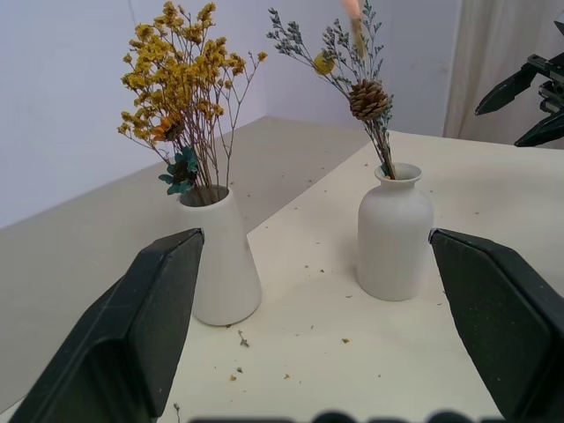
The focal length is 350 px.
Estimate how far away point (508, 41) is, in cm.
130.5
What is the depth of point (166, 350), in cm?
7.3
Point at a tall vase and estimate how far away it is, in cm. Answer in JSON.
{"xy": [397, 211], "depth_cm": 32.8}
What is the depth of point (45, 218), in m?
0.602
